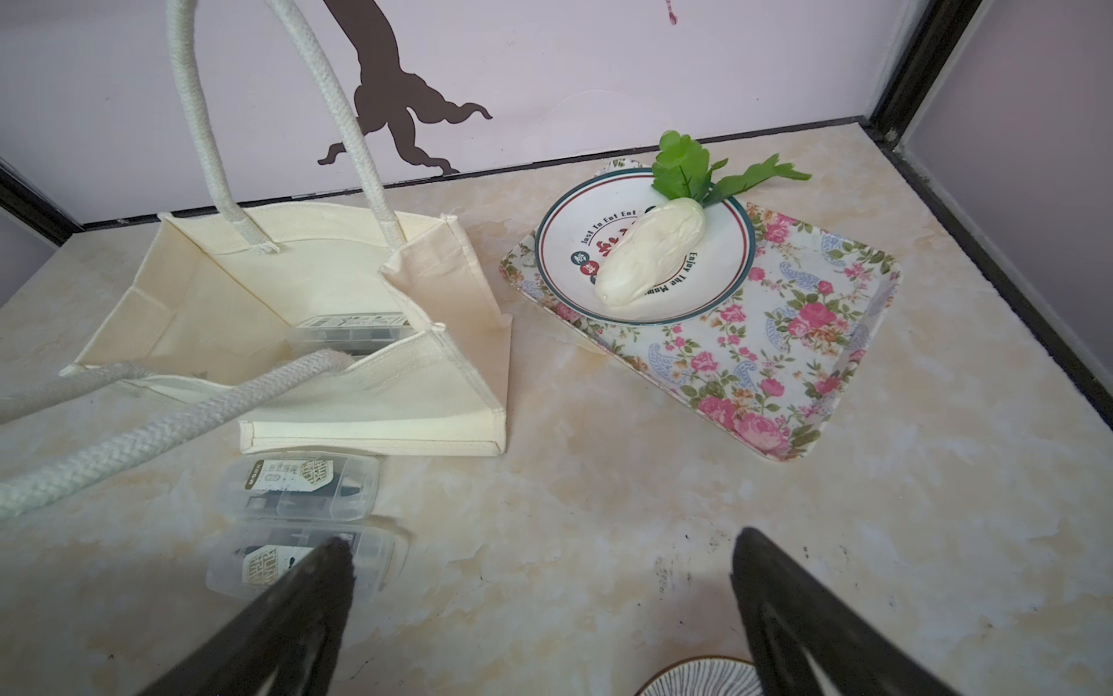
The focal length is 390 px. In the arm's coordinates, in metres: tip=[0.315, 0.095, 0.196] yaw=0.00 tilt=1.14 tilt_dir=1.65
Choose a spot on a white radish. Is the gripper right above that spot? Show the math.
White radish: at (647, 254)
Spot straight below the gripper: (595, 623)
Gap right in the picture ≈ 0.064 m
Gap up in the picture ≈ 0.232 m
Picture right, in the arm's axes = (cos(yaw), sin(yaw)) = (cos(0.00), sin(0.00)) = (1.000, 0.000)
Picture up, in the arm's axes = (-sin(yaw), cos(yaw)) = (0.000, 1.000)
Move = gap right × picture right + gap up × picture up = 0.064 × (1.000, 0.000) + 0.232 × (0.000, 1.000) = (0.064, 0.232) m
Target = tip + move = (0.315, 0.095) + (0.064, 0.232) = (0.379, 0.327) m
Distance to move = √(0.064² + 0.232²) = 0.241 m
Lined up (within 0.02 m)? 0.241 ≥ 0.02, so no
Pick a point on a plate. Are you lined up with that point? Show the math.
Plate: at (585, 223)
Spot straight below the gripper: (595, 623)
Gap right in the picture ≈ 0.015 m, after correcting for the viewing angle (in raw pixels, the point is left of the landing spot)
Gap up in the picture ≈ 0.324 m
Picture right, in the arm's axes = (cos(yaw), sin(yaw)) = (cos(0.00), sin(0.00)) = (1.000, 0.000)
Picture up, in the arm's axes = (-sin(yaw), cos(yaw)) = (0.000, 1.000)
Move = gap right × picture right + gap up × picture up = 0.015 × (1.000, 0.000) + 0.324 × (0.000, 1.000) = (0.015, 0.324) m
Target = tip + move = (0.315, 0.095) + (0.015, 0.324) = (0.330, 0.419) m
Distance to move = √(0.015² + 0.324²) = 0.324 m
Lined up (within 0.02 m)? 0.324 ≥ 0.02, so no
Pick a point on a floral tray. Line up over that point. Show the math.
Floral tray: at (759, 363)
Spot straight below the gripper: (595, 623)
Gap right in the picture ≈ 0.142 m
Gap up in the picture ≈ 0.158 m
Picture right, in the arm's axes = (cos(yaw), sin(yaw)) = (cos(0.00), sin(0.00)) = (1.000, 0.000)
Picture up, in the arm's axes = (-sin(yaw), cos(yaw)) = (0.000, 1.000)
Move = gap right × picture right + gap up × picture up = 0.142 × (1.000, 0.000) + 0.158 × (0.000, 1.000) = (0.142, 0.158) m
Target = tip + move = (0.315, 0.095) + (0.142, 0.158) = (0.457, 0.253) m
Distance to move = √(0.142² + 0.158²) = 0.212 m
Already lined up (within 0.02 m)? 0.212 ≥ 0.02, so no
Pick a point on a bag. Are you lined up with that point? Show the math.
Bag: at (237, 274)
Spot straight below the gripper: (595, 623)
Gap right in the picture ≈ -0.261 m
Gap up in the picture ≈ 0.206 m
Picture right, in the arm's axes = (cos(yaw), sin(yaw)) = (cos(0.00), sin(0.00)) = (1.000, 0.000)
Picture up, in the arm's axes = (-sin(yaw), cos(yaw)) = (0.000, 1.000)
Move = gap right × picture right + gap up × picture up = -0.261 × (1.000, 0.000) + 0.206 × (0.000, 1.000) = (-0.261, 0.206) m
Target = tip + move = (0.315, 0.095) + (-0.261, 0.206) = (0.054, 0.301) m
Distance to move = √((-0.261)² + 0.206²) = 0.333 m
Lined up (within 0.02 m)? 0.333 ≥ 0.02, so no
